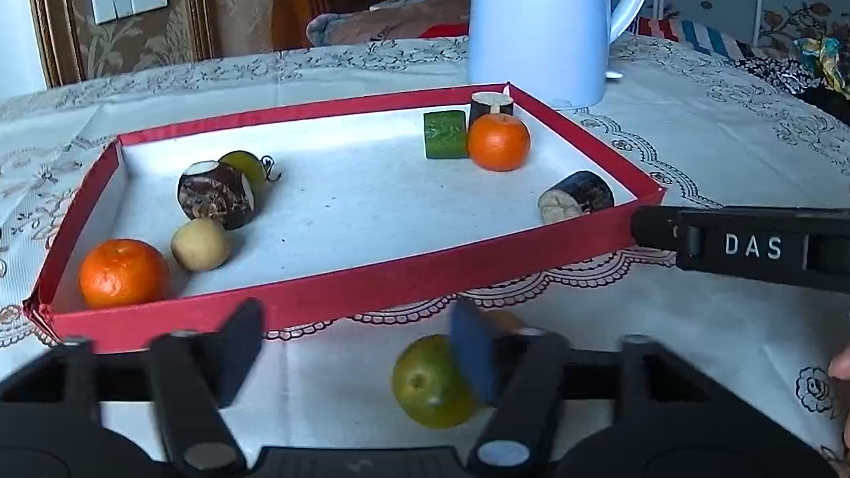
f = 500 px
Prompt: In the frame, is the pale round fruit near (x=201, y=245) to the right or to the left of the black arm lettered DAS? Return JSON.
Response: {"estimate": "left"}

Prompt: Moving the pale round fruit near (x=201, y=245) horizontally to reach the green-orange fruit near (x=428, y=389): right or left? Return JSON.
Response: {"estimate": "right"}

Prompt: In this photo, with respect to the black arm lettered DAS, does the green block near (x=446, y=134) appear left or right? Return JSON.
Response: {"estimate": "left"}

